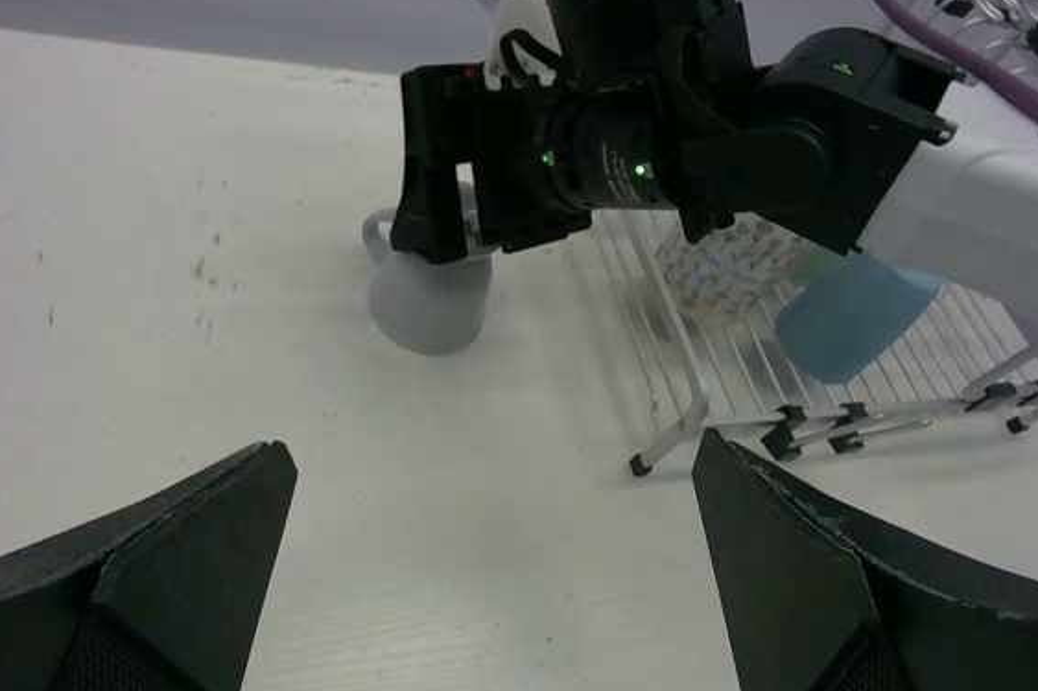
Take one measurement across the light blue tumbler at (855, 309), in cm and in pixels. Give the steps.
Physical size ≈ 6.8 cm
Opposite edges: (826, 277), (890, 346)
Size in the image = √((890 − 826)² + (346 − 277)²) = 94 px
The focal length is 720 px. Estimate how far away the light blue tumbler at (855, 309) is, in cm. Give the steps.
Depth = focal length × physical size ÷ size in the image = 720 × 6.8 ÷ 94 = 52.1 cm
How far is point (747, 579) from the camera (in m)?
0.12
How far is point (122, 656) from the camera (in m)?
0.09
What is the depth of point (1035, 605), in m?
0.07
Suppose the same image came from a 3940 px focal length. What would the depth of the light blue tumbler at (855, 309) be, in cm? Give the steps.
Depth = focal length × physical size ÷ size in the image = 3940 × 6.8 ÷ 94 = 285.0 cm
